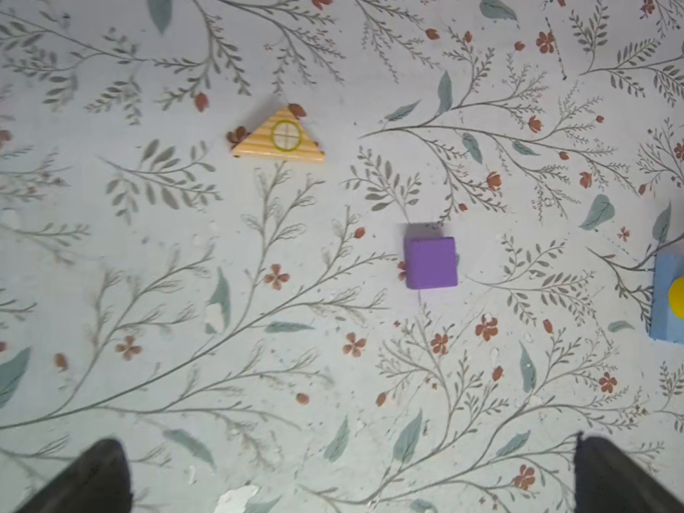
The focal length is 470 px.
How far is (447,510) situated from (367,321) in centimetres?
12.4

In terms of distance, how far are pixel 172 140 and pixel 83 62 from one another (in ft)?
0.206

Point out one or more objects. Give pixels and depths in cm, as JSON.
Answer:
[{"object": "tan triangle", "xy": [280, 138], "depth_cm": 27.6}]

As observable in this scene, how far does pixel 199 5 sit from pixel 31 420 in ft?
0.765

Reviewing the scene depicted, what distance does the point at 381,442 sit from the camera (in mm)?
309

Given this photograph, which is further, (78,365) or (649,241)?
(649,241)

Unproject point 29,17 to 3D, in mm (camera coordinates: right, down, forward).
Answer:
(-173, -125, 256)

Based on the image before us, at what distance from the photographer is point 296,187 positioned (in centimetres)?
29.3

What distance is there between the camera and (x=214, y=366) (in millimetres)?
284

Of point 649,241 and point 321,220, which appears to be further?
point 649,241

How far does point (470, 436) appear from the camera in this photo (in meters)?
0.323

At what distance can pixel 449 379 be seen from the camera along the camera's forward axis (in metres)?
0.320

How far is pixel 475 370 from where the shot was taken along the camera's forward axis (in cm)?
32.4

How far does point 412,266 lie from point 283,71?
5.55 inches

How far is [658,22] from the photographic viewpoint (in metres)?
0.361

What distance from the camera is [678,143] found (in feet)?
1.200

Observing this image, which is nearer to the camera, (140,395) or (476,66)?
(140,395)

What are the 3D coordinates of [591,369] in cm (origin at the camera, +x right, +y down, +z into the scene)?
(18.1, 7.5, 34.6)
